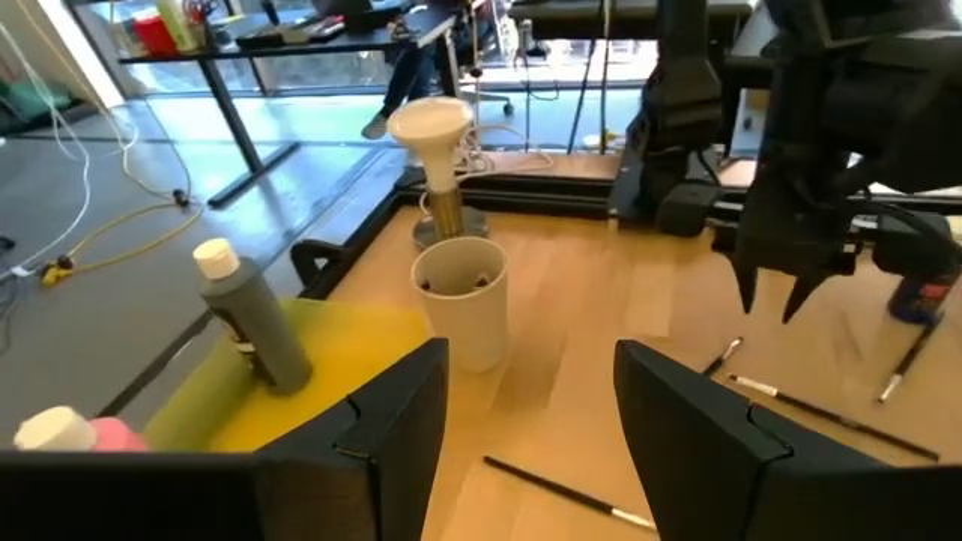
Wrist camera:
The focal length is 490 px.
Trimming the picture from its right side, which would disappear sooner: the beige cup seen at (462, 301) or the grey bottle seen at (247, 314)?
the beige cup
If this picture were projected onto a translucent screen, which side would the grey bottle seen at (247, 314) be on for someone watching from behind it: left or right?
right
